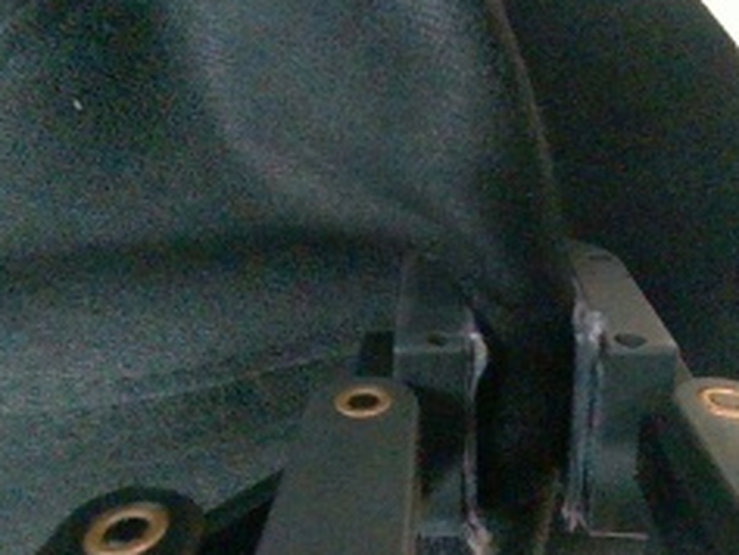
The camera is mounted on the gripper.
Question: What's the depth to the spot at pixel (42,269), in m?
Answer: 0.15 m

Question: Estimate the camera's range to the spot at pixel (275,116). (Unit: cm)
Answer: 12 cm

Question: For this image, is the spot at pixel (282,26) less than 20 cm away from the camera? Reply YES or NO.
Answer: YES

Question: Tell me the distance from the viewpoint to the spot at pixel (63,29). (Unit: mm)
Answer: 126 mm

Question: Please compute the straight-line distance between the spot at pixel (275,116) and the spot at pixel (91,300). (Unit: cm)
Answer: 6 cm

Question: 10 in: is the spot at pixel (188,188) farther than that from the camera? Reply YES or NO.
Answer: NO

